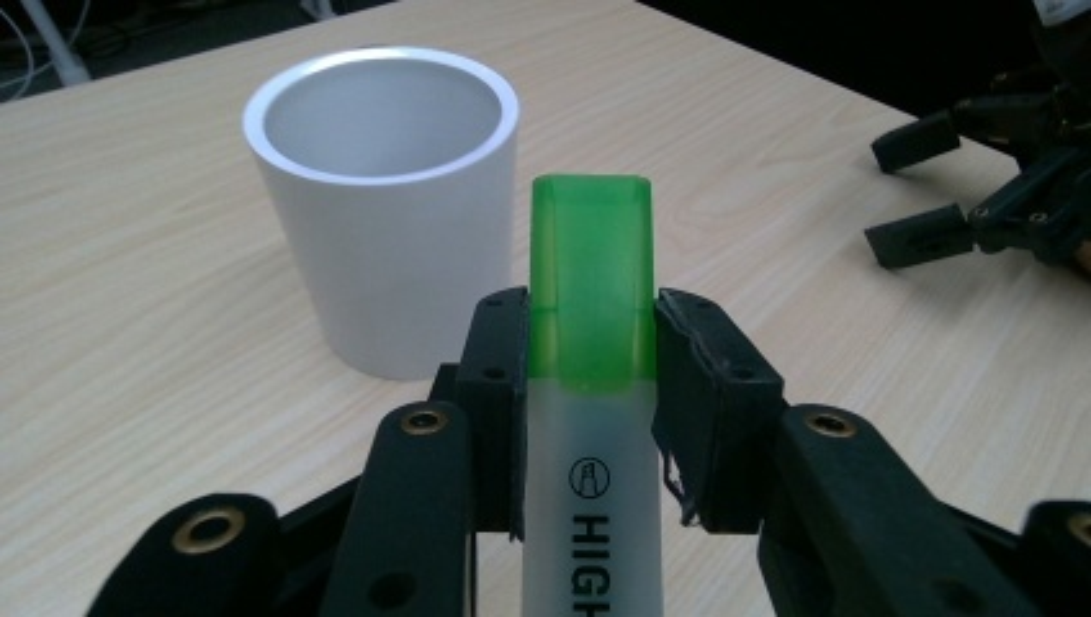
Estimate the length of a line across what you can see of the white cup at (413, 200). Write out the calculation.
Physical span ≈ 7.8 cm
Endpoints: (293, 248), (513, 161)
Apparent span = √((513 − 293)² + (248 − 161)²) = 237 px
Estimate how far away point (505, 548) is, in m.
0.184
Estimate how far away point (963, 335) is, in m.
0.260
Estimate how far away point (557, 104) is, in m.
0.381
